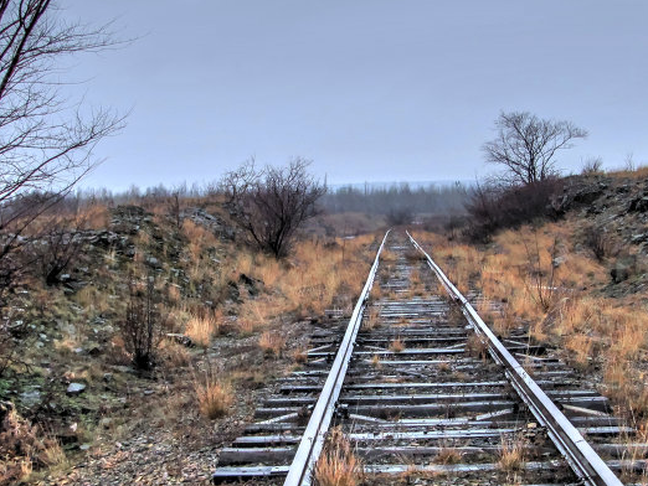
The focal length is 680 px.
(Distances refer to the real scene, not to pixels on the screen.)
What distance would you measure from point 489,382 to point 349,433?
73.2 inches

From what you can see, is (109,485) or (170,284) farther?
(170,284)

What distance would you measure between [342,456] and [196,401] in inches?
101

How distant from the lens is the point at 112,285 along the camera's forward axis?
10813 mm

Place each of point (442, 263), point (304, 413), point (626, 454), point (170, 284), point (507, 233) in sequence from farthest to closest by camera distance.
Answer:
point (507, 233) → point (442, 263) → point (170, 284) → point (304, 413) → point (626, 454)

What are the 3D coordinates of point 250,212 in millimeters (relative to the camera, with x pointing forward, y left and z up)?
(19799, 2110, 841)

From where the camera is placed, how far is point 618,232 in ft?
56.2

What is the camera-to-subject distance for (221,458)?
4.60 meters

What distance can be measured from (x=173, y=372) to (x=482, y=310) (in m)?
4.58

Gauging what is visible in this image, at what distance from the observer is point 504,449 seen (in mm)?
4257

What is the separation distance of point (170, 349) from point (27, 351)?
168 centimetres

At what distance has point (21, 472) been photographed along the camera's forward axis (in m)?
5.03

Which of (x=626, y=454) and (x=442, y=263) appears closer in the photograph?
(x=626, y=454)

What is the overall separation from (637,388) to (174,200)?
14.7 meters

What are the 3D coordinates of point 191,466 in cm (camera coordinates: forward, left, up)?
(476, 93, -159)

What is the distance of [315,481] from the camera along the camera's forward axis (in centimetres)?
390

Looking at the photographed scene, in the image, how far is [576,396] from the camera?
5.68 m

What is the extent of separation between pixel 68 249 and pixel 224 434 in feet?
20.4

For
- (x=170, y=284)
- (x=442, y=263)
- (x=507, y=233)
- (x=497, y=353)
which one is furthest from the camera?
(x=507, y=233)

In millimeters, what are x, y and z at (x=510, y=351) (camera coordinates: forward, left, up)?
(7359, -2073, -1212)

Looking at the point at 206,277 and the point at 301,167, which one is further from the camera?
the point at 301,167

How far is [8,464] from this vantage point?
509 centimetres

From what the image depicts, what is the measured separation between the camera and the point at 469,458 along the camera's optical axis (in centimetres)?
442
